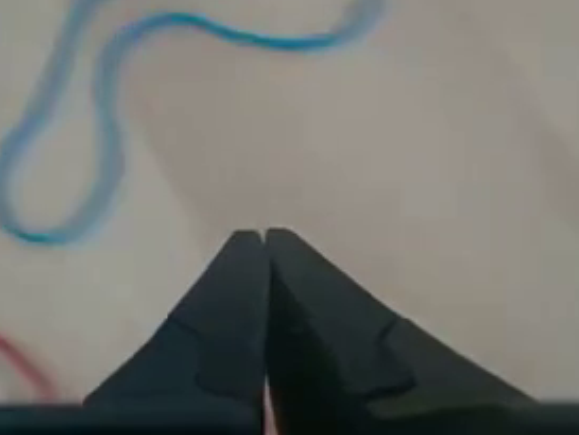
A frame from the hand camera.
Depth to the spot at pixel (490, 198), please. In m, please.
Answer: Its depth is about 0.186 metres.
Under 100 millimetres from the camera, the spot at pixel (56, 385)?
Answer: no
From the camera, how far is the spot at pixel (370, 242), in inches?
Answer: It's about 7.3 inches away.
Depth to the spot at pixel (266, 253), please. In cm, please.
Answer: 9.7 centimetres or so.
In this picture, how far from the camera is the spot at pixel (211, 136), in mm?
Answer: Roughly 190 millimetres.
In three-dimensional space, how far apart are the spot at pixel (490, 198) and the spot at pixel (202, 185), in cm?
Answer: Around 7.5 centimetres, point to point.
